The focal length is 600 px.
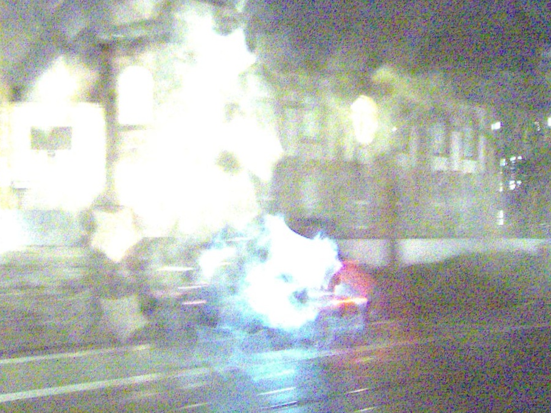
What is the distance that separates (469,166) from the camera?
33.4 meters

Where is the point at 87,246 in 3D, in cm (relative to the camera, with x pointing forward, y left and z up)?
(1731, 563, -115)

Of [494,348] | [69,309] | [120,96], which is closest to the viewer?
[494,348]

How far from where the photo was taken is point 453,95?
1292 inches

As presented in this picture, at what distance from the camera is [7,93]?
35983mm

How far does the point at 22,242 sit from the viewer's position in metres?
32.9

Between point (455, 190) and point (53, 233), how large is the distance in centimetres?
2190

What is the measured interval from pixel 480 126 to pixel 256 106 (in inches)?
584

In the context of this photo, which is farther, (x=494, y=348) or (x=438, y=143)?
(x=438, y=143)

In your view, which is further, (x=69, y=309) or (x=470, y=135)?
(x=470, y=135)

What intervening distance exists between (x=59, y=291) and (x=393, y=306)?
6.60 m

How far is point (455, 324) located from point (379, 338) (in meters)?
1.92

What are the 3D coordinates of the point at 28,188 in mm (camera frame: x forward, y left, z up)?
(36328, 15769, 1139)

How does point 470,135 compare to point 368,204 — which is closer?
point 368,204

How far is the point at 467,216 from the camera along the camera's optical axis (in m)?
33.9

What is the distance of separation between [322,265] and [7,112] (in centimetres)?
3294

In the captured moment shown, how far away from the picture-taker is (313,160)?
1031 inches

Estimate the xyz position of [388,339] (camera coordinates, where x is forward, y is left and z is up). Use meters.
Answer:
(8.36, -1.46, -1.71)

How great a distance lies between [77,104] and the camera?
37065 millimetres

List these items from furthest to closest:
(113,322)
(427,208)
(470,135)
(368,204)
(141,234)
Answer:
(470,135), (427,208), (368,204), (141,234), (113,322)

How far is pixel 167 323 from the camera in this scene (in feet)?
30.5

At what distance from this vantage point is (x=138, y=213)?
17.5 metres

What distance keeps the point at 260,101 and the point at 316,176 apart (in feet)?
13.5
